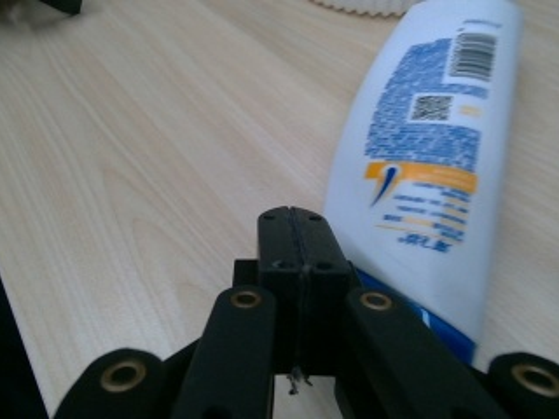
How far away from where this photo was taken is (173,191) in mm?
184

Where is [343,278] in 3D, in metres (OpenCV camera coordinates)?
(0.012, 0.013, 0.075)

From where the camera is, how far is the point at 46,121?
0.738 ft

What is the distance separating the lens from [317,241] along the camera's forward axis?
86 millimetres

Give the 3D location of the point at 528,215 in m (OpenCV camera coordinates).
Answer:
(0.097, 0.002, 0.155)

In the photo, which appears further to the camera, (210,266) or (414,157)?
(210,266)

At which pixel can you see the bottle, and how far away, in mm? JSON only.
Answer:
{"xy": [432, 149], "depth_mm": 134}

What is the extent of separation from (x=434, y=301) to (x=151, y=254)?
0.385 feet

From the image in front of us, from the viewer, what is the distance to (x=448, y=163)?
13.0 centimetres

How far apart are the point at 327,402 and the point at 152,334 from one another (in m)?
0.073

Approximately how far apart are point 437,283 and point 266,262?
61 millimetres

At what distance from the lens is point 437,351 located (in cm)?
5.8

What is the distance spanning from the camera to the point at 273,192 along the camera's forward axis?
0.578ft

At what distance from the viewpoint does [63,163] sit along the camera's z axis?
205 mm

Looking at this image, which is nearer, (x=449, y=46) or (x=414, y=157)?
(x=414, y=157)

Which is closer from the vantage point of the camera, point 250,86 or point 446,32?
point 446,32

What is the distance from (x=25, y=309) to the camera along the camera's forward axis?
16.3 centimetres

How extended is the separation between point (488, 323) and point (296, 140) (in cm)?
11.1
